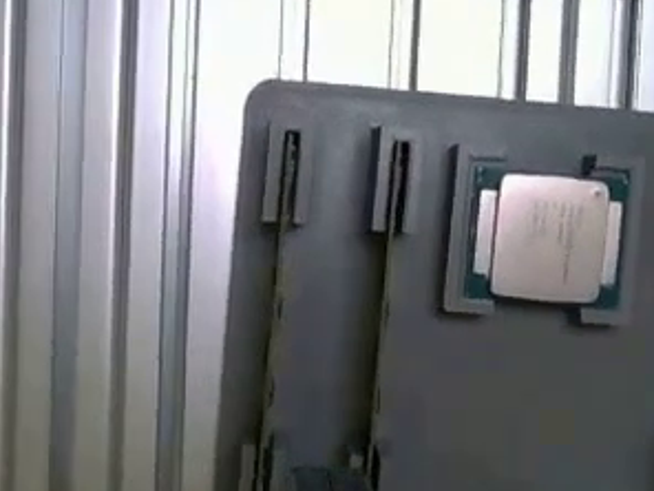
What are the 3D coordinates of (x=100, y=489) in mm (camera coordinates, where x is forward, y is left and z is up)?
(307, 82, -88)

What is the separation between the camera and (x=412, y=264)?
311 mm

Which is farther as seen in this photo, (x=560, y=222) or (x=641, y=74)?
(x=641, y=74)

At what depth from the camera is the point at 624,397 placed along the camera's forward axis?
1.048 feet

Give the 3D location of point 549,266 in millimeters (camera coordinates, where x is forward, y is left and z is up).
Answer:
(302, -75, -7)

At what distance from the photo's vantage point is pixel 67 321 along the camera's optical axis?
305mm

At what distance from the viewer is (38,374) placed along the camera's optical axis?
0.997 ft

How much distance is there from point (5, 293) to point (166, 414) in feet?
0.237

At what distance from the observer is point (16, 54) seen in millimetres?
302

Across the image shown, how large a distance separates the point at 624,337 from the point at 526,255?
51mm

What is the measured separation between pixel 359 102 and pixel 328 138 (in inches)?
0.65

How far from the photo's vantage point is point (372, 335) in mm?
310

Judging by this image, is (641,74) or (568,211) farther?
(641,74)

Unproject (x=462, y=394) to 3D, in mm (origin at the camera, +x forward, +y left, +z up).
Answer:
(314, -48, -53)

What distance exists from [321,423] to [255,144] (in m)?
0.101

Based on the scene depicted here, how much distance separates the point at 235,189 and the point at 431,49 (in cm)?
8.6

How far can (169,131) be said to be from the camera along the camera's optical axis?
1.010ft

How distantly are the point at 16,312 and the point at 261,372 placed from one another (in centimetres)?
9.0

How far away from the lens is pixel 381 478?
0.306m

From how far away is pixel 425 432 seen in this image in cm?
31.3
